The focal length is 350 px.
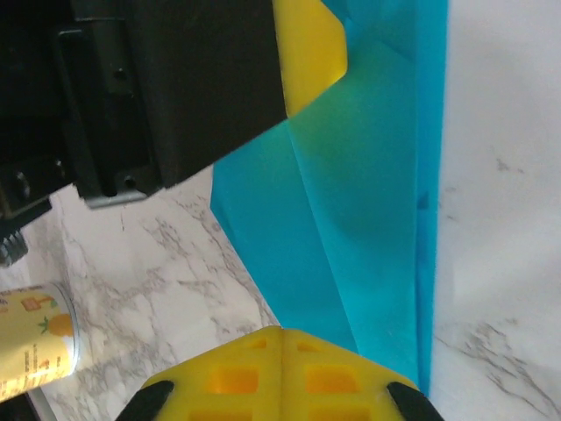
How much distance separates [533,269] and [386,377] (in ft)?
0.18

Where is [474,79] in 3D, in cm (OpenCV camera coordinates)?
(5.4, -3.7, 9.5)

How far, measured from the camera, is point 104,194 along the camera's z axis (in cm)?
8.5

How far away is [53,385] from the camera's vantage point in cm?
27.9

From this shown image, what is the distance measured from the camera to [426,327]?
0.10 m

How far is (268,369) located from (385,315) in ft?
0.19

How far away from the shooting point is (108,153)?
0.276 feet

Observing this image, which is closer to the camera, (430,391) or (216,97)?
(216,97)

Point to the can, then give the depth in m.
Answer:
(35, 342), 0.228 m

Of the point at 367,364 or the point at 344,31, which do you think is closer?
the point at 367,364

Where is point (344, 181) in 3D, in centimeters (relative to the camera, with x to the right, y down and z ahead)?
(2.2, -1.1, 12.0)

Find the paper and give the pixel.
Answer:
(351, 219)

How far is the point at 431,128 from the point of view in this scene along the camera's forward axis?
0.10m

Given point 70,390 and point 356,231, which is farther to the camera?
point 70,390

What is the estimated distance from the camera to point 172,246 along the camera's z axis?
0.18 metres

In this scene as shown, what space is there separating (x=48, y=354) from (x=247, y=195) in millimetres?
198

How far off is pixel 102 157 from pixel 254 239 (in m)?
0.07

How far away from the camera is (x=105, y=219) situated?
0.714 ft

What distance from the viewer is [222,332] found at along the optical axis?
0.16 meters
